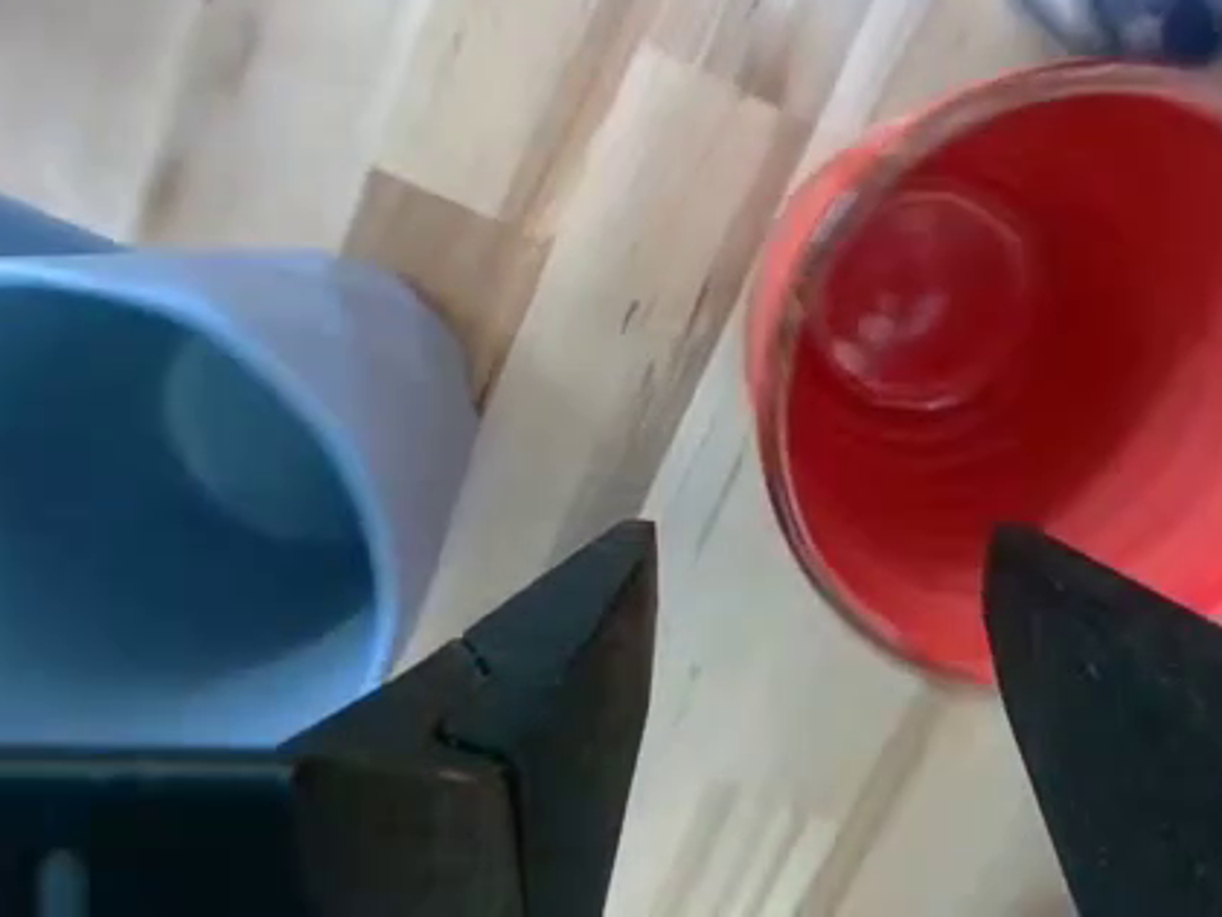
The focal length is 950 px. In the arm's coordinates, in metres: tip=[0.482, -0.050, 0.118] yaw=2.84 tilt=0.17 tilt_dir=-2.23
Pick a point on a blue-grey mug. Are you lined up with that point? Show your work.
Blue-grey mug: pixel (88, 496)
Where the gripper would land: (816, 518)
Gap right in the picture ~ -0.134 m
Gap up in the picture ~ -0.012 m (measured parallel to the ground, though from here the point appears above the landing spot)
Picture right, in the arm's axes = (cos(yaw), sin(yaw)) = (cos(2.84), sin(2.84)) = (-0.955, 0.297)
Picture up, in the arm's axes = (-sin(yaw), cos(yaw)) = (-0.297, -0.955)
Move = gap right * picture right + gap up * picture up = -0.134 * (-0.955, 0.297) + (-0.012) * (-0.297, -0.955) = (0.132, -0.028) m
New position = tip + move = (0.482, -0.050) + (0.132, -0.028) = (0.614, -0.078) m
Distance to move = sqrt(0.132**2 + (-0.028)**2) = 0.135 m
Lined up (within 0.02 m)? 0.135 >= 0.02, so no
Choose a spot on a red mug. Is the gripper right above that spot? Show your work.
Red mug: pixel (1077, 365)
Where the gripper would land: (816, 518)
Gap right in the picture ~ 0.062 m
Gap up in the picture ~ 0.010 m
Picture right, in the arm's axes = (cos(yaw), sin(yaw)) = (cos(2.84), sin(2.84)) = (-0.955, 0.297)
Picture up, in the arm's axes = (-sin(yaw), cos(yaw)) = (-0.297, -0.955)
Move = gap right * picture right + gap up * picture up = 0.062 * (-0.955, 0.297) + 0.010 * (-0.297, -0.955) = (-0.062, 0.009) m
New position = tip + move = (0.482, -0.050) + (-0.062, 0.009) = (0.420, -0.041) m
Distance to move = sqrt((-0.062)**2 + 0.009**2) = 0.063 m
Lined up (within 0.02 m)? 0.063 >= 0.02, so no
